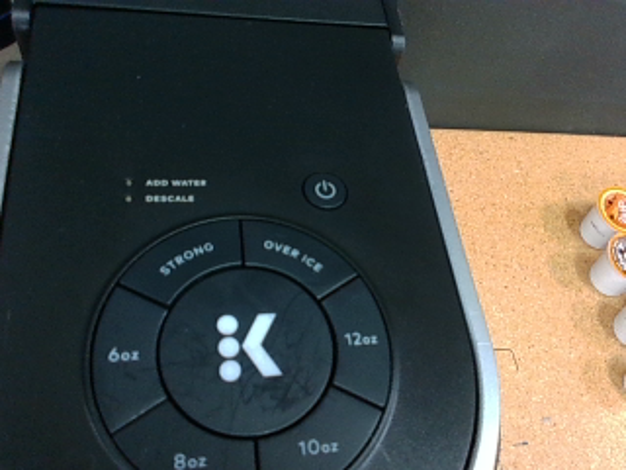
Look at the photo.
[INFO] the point at (134,30) z distance from camera (inches): 7
[INFO] the point at (315,328) vs the point at (535,230) farther: point at (535,230)
[INFO] the point at (550,380) depth value (inches): 19
[INFO] the point at (609,420) depth (inches): 19
[INFO] sensor-to-point at (26,357) distance (inches): 5
[INFO] depth at the point at (153,292) (inches): 5
[INFO] d(the point at (609,420), the point at (550,380)) (inches): 2
